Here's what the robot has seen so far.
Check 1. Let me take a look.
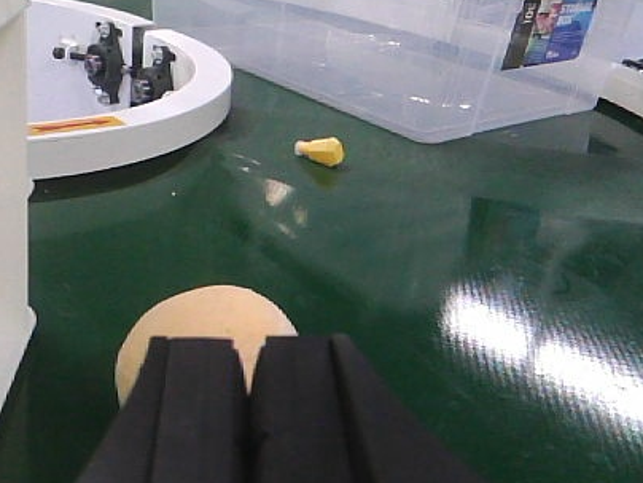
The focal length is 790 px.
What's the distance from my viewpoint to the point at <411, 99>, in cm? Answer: The depth is 78.3 centimeters.
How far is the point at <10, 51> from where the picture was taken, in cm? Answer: I'd say 32.8 centimeters.
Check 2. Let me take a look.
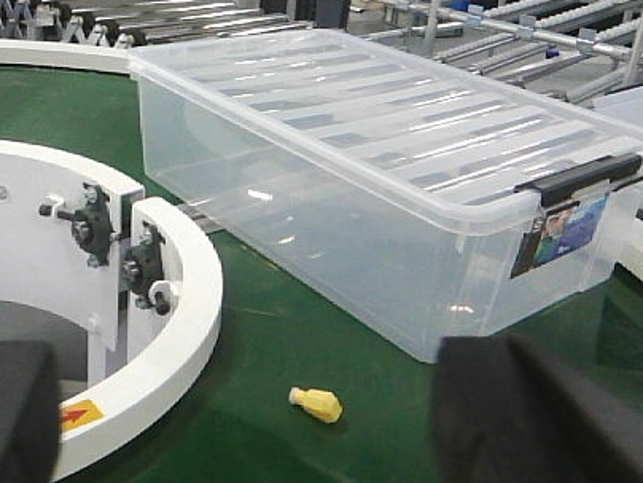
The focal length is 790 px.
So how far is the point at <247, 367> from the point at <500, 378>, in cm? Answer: 63.0 centimeters or so.
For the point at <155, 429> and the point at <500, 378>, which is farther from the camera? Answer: the point at <155, 429>
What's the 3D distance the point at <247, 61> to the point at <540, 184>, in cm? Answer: Around 48.2 centimeters.
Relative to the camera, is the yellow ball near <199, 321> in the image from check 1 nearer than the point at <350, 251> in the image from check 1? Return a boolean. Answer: True
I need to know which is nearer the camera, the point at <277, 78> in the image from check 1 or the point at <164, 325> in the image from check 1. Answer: the point at <164, 325> in the image from check 1
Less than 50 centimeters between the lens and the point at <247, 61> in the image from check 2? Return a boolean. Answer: False
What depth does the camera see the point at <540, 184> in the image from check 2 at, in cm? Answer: Looks like 74.0 centimeters.
